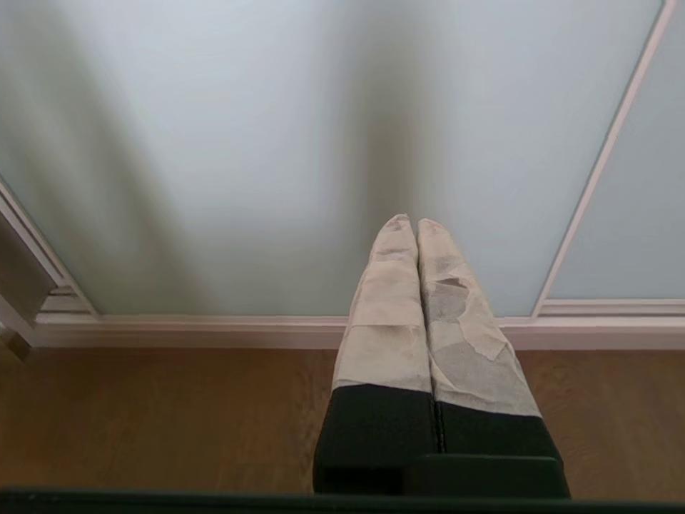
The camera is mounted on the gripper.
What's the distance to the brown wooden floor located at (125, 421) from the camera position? 82 centimetres.
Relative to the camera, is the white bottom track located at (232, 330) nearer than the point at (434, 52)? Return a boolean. False
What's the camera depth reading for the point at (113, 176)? 64 centimetres.
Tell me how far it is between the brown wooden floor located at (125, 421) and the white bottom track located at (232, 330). 24 centimetres.
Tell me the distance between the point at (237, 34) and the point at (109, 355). 69 centimetres.
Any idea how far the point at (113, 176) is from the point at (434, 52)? 45 centimetres.
